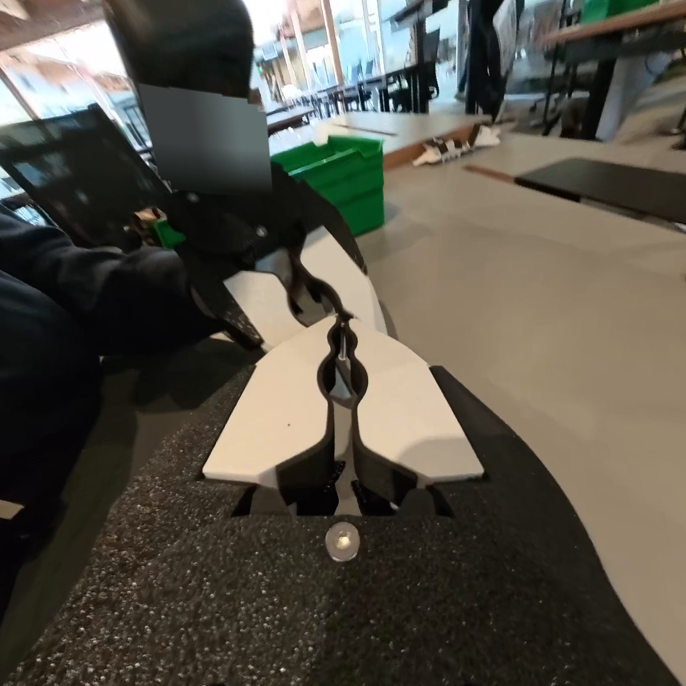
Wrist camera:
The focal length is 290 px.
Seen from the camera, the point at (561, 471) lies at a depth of 0.15 m.
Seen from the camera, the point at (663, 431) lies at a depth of 0.15 m.
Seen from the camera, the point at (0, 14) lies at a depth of 4.12 m.
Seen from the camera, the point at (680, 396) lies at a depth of 0.16 m.
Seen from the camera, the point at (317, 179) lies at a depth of 0.35 m.
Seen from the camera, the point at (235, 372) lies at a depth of 0.26 m.
